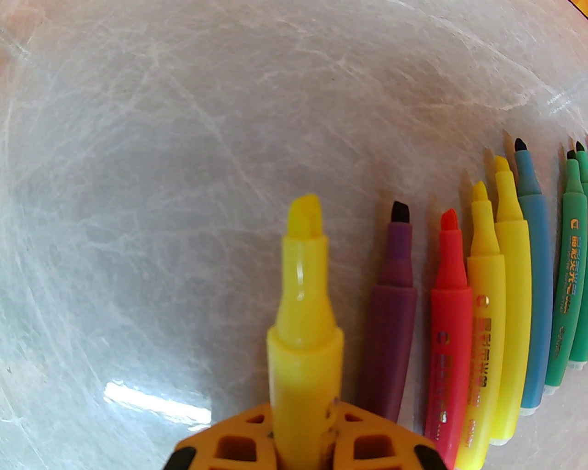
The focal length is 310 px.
The red pen at x=452, y=314 is positioned to the gripper's right.
The left/right displacement of the further-forward yellow pen at x=511, y=226 relative to the tool tip is 7.6 cm right.
The blue pen at x=534, y=204 is located 11.4 cm from the end effector's fingertips.
Pointing the fingers straight at the purple pen at x=392, y=301 calls for a shift of 2.6 cm right and 3.2 cm up.
The z-distance from the camera to the further-forward yellow pen at x=511, y=226 is 9.1 cm.
Moving straight along its axis, the tool tip reaches the level of the purple pen at x=392, y=301 after 1.4 cm.
